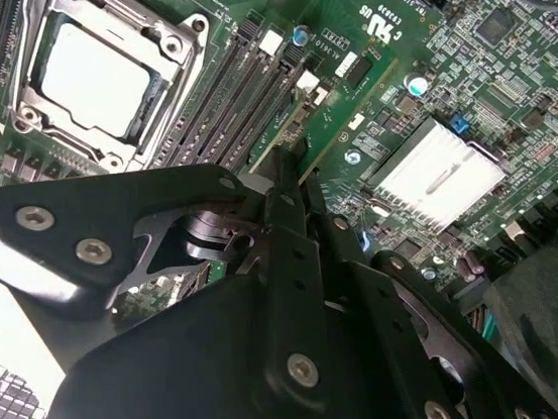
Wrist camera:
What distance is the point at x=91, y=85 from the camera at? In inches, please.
7.0 inches

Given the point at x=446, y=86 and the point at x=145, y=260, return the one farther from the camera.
the point at x=446, y=86

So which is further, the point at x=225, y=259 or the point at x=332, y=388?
the point at x=225, y=259

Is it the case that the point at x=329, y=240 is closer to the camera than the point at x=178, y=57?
yes

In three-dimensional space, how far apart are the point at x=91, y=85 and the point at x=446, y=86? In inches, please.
6.3 inches

